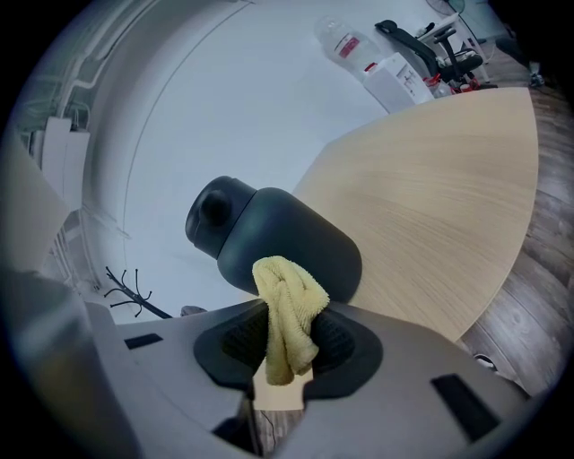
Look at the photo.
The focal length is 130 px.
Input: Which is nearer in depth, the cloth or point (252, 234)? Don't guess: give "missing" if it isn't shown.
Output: the cloth
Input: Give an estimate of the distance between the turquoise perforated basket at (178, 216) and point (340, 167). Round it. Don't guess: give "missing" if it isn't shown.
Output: missing
